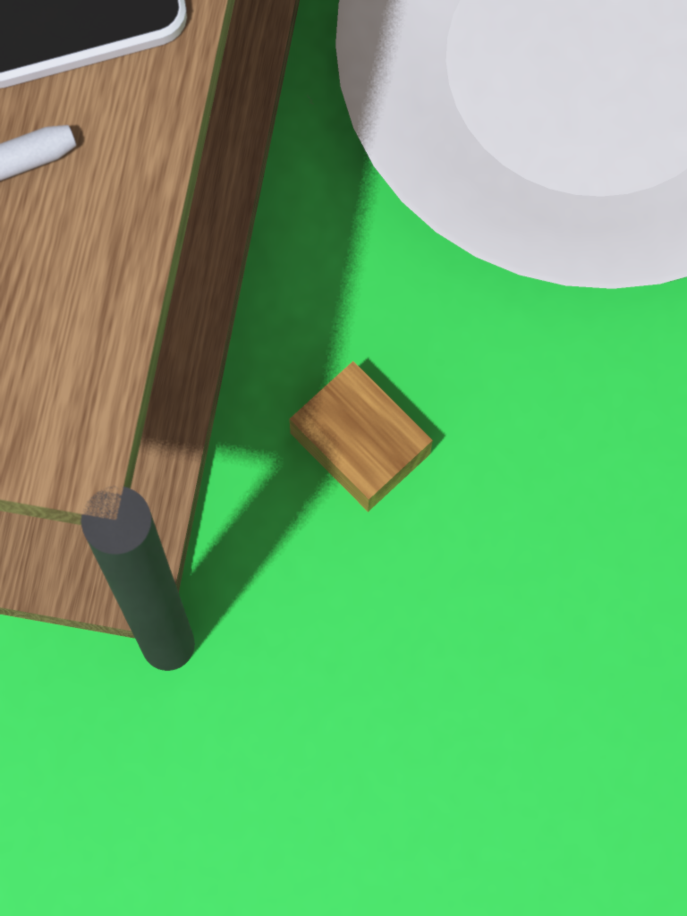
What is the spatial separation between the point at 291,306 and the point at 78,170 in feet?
0.731

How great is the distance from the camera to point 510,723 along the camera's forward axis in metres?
0.851

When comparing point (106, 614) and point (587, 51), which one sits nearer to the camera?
point (106, 614)

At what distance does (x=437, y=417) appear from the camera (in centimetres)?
88.5

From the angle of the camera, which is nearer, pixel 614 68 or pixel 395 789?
pixel 395 789

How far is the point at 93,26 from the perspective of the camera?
27.18 inches

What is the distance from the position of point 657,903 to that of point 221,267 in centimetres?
31.2

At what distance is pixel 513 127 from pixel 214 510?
0.211 metres

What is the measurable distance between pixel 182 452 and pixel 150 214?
0.197 meters

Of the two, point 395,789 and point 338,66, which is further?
point 338,66

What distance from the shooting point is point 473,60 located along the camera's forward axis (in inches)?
36.37

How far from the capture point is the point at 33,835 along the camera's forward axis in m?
0.839

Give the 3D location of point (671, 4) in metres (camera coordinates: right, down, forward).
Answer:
(0.143, -0.199, 0.931)

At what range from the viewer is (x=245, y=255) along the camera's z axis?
895mm

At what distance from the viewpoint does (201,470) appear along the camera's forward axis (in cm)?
87.2

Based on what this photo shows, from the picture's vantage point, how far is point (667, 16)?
3.050 feet

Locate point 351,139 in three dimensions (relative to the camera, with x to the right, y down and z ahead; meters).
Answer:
(0.003, -0.138, 0.918)
